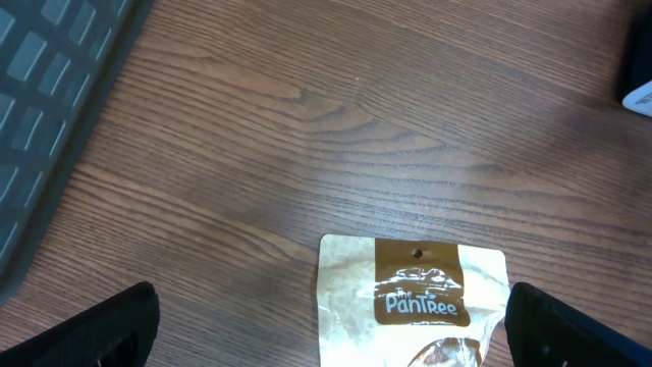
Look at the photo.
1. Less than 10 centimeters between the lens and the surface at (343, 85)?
No
